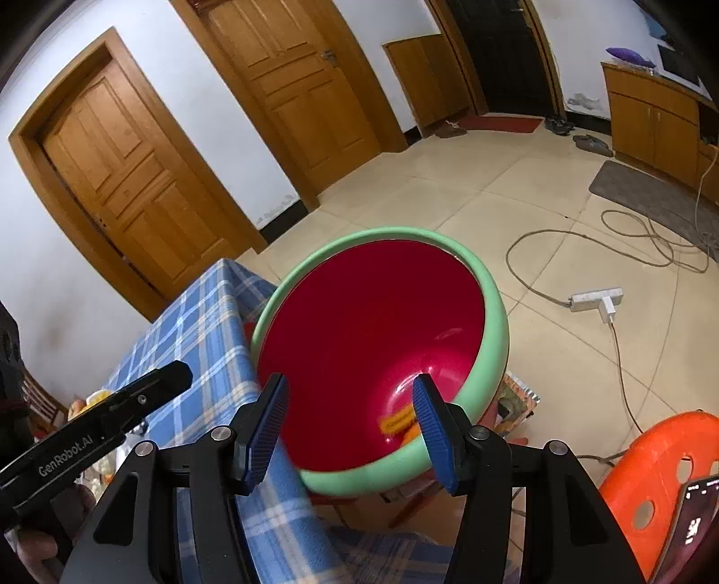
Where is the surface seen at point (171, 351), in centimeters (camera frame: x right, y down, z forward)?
(-23.4, 5.6, 30.0)

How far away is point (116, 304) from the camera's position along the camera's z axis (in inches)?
52.22

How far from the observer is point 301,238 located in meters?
1.602

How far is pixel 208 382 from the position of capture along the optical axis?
226mm

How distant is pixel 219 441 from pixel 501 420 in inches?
14.74

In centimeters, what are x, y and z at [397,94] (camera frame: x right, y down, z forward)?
(33.3, -163.0, 165.1)

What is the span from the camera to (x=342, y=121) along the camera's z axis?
1777 mm

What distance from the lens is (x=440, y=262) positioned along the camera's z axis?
0.248 metres

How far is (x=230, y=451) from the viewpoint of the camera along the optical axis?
0.230 feet

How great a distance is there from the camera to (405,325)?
1.204 feet

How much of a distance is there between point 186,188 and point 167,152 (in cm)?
30.2

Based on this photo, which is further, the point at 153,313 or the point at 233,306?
the point at 153,313

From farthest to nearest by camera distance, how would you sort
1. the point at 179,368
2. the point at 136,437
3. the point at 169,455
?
the point at 136,437 → the point at 179,368 → the point at 169,455

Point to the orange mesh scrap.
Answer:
(398, 422)

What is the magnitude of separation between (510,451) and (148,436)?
32.4 centimetres

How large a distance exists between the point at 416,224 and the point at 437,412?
47.79 inches

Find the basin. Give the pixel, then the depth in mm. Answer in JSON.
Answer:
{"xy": [492, 324], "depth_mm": 149}

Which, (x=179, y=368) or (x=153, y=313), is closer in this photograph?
(x=179, y=368)

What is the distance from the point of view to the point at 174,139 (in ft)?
3.669
